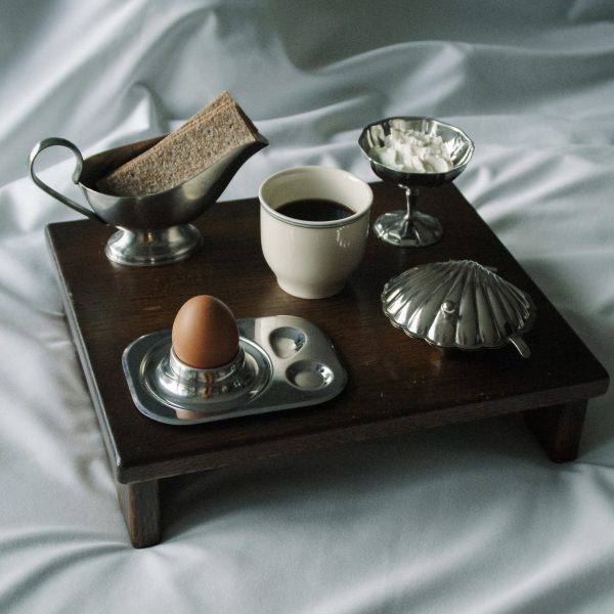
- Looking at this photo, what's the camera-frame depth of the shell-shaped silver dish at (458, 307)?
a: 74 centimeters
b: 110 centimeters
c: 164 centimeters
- b: 110 centimeters
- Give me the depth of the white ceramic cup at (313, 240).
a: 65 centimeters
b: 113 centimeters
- b: 113 centimeters
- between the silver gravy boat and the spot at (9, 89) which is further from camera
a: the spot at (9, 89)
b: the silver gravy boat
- a: the spot at (9, 89)
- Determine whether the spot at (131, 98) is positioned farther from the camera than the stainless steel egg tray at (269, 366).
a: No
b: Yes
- b: Yes
